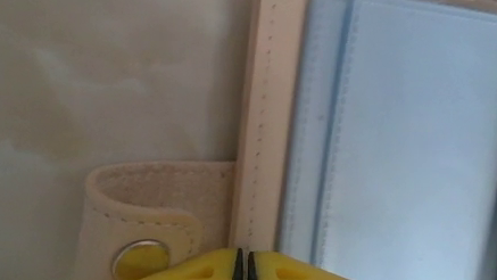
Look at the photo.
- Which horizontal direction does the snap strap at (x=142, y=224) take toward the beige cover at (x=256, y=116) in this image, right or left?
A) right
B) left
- A) right
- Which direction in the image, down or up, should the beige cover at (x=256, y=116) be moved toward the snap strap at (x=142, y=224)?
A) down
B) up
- A) down
